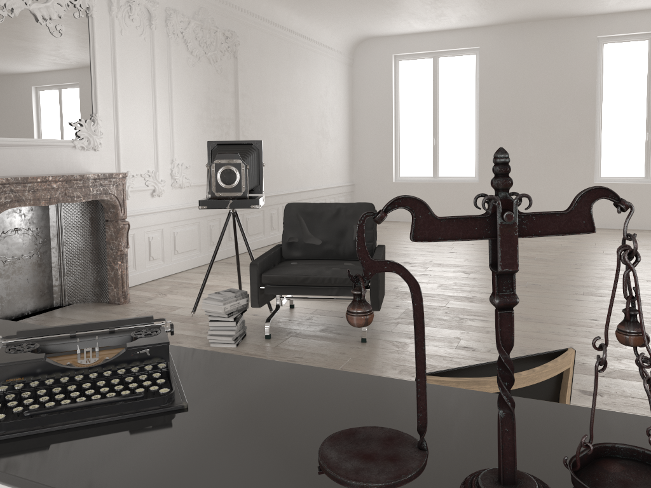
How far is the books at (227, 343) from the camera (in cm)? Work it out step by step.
Edge pixels: (209, 343), (245, 335)
Physical size ≈ 27.7 cm
Apparent size = √((245 − 209)² + (343 − 335)²) = 37 px
Focal length ≈ 560 px
Distance from the camera = focal length × physical size / apparent size = 560 × 27.7 / 37 = 419.2 cm
